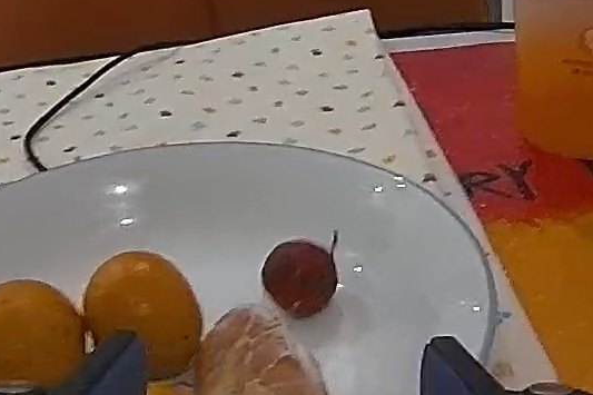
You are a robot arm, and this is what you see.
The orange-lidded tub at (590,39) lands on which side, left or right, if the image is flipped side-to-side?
Left
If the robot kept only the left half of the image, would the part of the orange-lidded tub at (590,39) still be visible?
No
